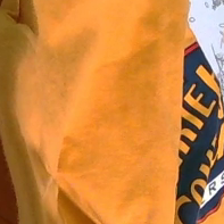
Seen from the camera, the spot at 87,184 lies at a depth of 232 millimetres.
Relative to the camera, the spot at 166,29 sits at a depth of 250 millimetres.
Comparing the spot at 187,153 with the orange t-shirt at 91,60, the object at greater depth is the spot at 187,153.
